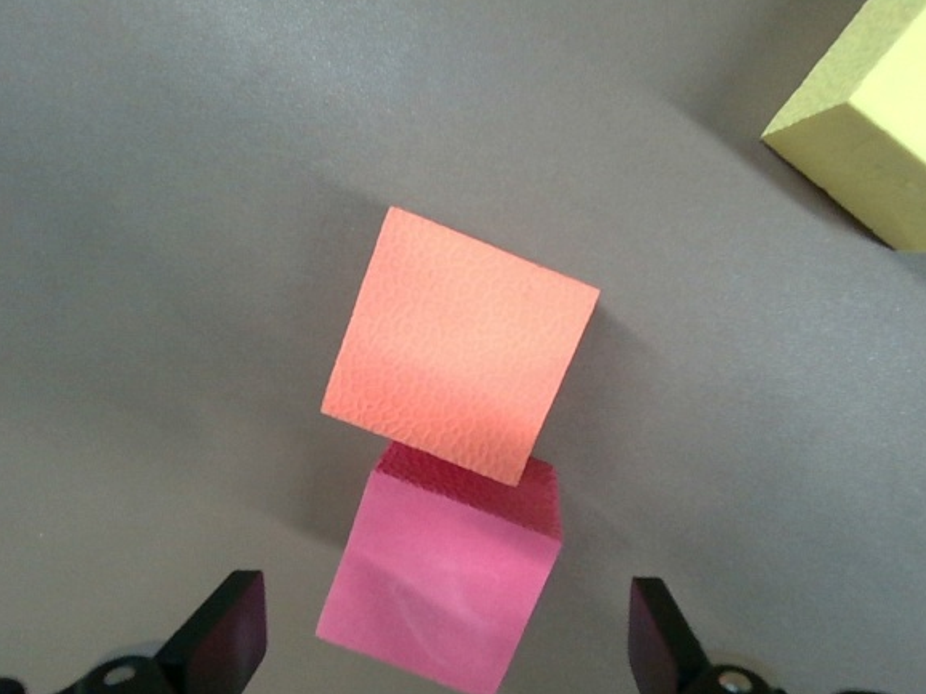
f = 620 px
Input: Using only one horizontal arrow key, which one, left or right, walks a crosshair from the yellow block at pixel 886,125 onto the orange block at pixel 462,335?
Output: Left
Input: If each half of the frame held a separate inventory, which half's inventory, left or right, would be missing the yellow block at pixel 886,125?
Output: Left
Input: Treating the picture as a map oriented with south at the top, which is further south: the orange block at pixel 462,335 or the yellow block at pixel 886,125?
Output: The yellow block
